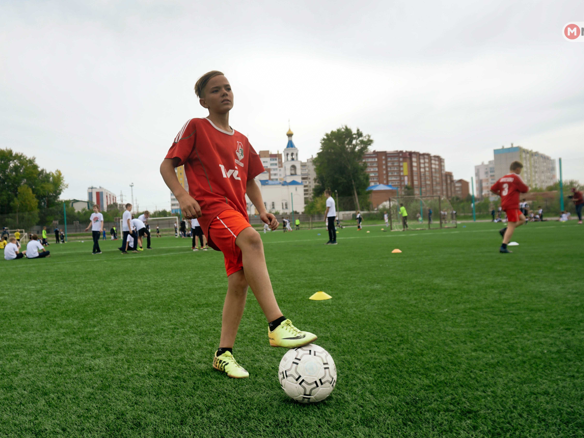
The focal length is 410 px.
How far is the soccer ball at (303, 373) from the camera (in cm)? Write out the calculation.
Edges: (311, 343), (311, 402)
Physical size: about 30.4 cm
Size in pixels = 402 - 343 = 59 px
Distance from the camera = focal length * physical size / size in pixels = 410 * 30.4 / 59 = 211.3 cm
